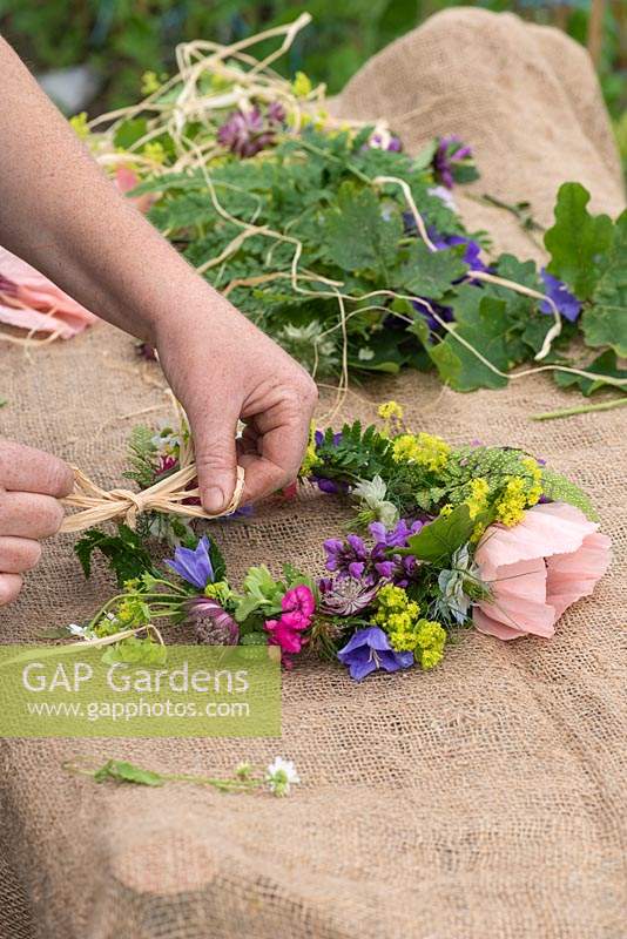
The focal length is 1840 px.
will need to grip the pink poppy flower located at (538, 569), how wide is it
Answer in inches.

3.6 inches

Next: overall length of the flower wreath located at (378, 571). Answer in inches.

11.9 inches

